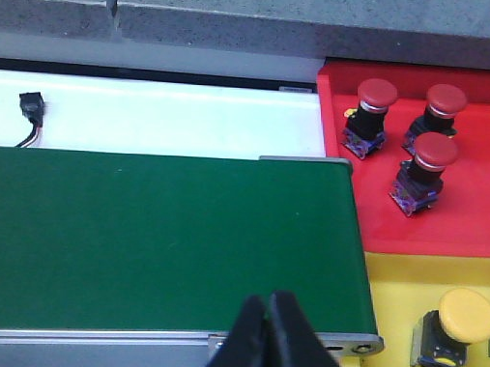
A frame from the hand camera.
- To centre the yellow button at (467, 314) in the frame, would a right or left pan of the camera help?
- Right
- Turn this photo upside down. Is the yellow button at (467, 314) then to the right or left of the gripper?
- Left
